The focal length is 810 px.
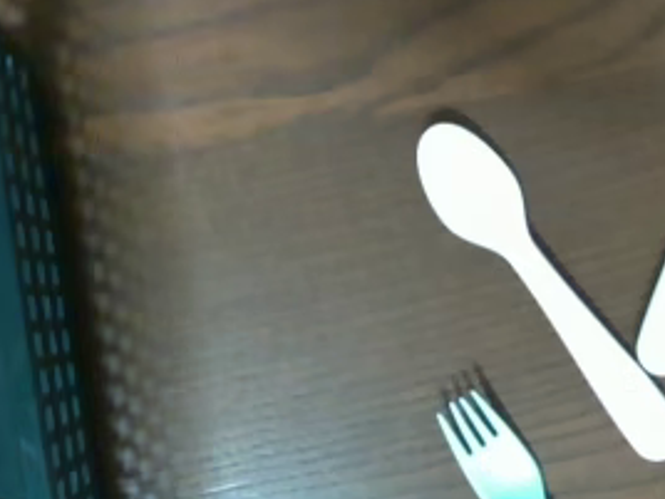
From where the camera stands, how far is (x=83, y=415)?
12.21 inches

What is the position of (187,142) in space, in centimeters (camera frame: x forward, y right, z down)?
(32.7, -5.6, -4.2)

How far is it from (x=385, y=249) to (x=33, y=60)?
0.158 metres

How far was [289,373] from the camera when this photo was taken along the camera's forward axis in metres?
0.319

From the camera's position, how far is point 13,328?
0.239 m

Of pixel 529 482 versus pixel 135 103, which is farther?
pixel 135 103

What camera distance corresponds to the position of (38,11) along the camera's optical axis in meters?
0.333

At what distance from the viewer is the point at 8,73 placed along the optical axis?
0.279m

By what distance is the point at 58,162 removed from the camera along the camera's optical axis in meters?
0.329

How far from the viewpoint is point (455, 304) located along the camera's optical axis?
318 millimetres

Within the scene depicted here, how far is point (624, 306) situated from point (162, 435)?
190mm

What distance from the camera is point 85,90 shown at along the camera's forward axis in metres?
0.330

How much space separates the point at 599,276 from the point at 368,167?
10.2cm

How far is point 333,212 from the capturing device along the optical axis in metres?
0.322

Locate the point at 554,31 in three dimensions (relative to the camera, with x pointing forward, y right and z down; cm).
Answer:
(32.3, 9.0, -8.8)

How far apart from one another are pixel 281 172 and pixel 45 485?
14.6 cm

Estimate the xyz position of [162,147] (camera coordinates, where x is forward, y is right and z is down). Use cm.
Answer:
(32.7, -6.6, -4.0)

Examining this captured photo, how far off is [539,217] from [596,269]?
31 millimetres

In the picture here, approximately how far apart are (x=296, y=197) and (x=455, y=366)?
9.2 centimetres

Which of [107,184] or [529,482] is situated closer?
[529,482]
